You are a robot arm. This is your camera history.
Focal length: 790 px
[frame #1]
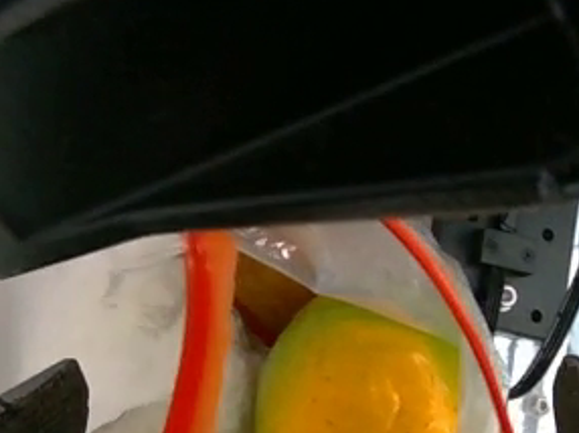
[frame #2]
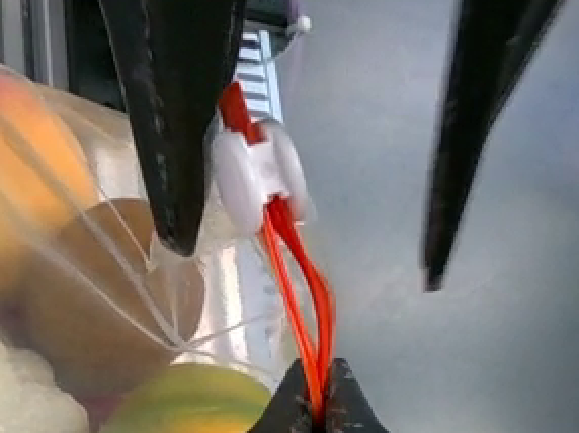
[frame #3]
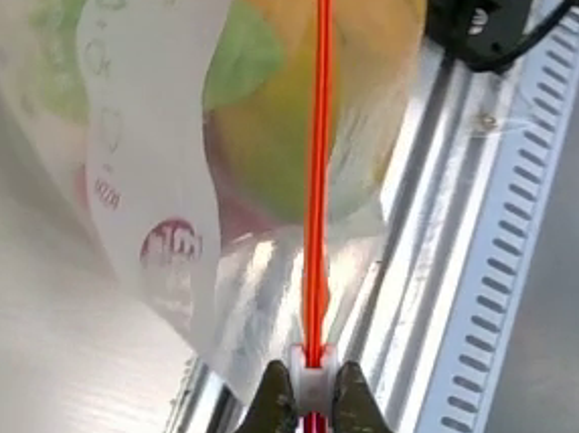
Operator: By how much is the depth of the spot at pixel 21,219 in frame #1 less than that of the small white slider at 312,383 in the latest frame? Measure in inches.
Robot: 1.8
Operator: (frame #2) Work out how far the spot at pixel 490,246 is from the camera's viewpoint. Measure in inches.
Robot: 20.1
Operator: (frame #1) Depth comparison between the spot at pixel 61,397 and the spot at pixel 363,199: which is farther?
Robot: spot at pixel 61,397
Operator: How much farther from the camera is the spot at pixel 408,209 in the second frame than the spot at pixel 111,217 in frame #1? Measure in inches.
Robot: 15.9
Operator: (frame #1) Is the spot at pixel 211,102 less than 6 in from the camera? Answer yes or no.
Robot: yes
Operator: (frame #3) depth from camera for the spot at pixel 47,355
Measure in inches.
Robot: 12.9
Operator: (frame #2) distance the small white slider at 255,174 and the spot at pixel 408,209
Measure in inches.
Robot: 14.3
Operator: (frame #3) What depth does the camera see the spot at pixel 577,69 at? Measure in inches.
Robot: 18.5
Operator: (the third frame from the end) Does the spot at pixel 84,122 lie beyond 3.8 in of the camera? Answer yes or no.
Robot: no
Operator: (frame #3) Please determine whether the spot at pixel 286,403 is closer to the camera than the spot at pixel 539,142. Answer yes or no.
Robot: yes
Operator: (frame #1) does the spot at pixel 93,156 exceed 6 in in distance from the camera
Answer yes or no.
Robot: no
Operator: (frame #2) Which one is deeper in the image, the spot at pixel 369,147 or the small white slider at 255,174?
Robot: spot at pixel 369,147
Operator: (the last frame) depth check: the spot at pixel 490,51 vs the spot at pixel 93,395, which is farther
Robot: spot at pixel 490,51
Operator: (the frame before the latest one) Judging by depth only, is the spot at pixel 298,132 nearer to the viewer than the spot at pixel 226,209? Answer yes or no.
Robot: no
